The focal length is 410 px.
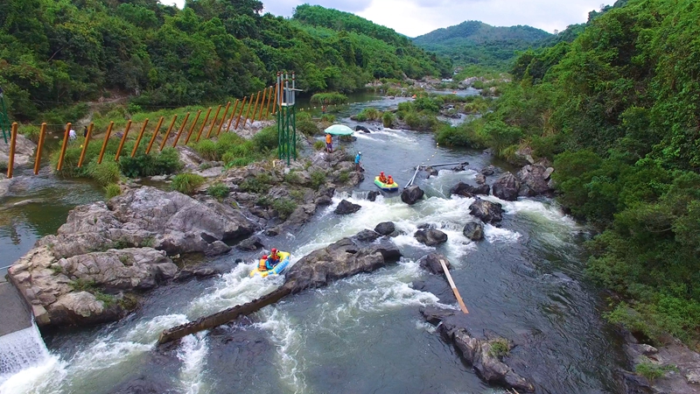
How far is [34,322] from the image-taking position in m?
14.1

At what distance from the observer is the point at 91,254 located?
1684 centimetres

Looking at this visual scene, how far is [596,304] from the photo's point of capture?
1700cm

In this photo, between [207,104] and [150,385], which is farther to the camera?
[207,104]

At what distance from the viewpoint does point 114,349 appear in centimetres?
1402

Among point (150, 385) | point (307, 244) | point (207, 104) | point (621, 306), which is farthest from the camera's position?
point (207, 104)

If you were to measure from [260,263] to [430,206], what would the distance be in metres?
12.5

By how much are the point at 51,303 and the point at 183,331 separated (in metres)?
4.93

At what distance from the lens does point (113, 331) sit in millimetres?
14875

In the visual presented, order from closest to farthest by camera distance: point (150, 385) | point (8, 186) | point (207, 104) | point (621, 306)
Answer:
1. point (150, 385)
2. point (621, 306)
3. point (8, 186)
4. point (207, 104)

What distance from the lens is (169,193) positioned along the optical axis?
22.1m

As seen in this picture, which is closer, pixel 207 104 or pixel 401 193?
pixel 401 193

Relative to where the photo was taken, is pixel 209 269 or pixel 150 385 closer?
pixel 150 385

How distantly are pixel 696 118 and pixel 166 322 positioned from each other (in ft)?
79.7

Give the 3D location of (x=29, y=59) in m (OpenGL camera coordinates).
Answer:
(-28.99, 12.46, -37.25)

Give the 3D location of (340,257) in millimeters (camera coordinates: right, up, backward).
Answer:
(-430, -2843, -19266)

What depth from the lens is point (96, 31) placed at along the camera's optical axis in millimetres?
46750

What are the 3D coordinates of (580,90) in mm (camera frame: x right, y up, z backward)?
(16533, 7623, -29547)

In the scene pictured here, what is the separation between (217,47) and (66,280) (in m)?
51.3

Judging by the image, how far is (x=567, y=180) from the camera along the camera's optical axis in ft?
81.4

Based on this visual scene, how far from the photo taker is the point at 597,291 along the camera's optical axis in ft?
58.6

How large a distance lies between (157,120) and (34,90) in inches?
472

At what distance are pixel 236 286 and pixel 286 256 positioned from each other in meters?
2.72
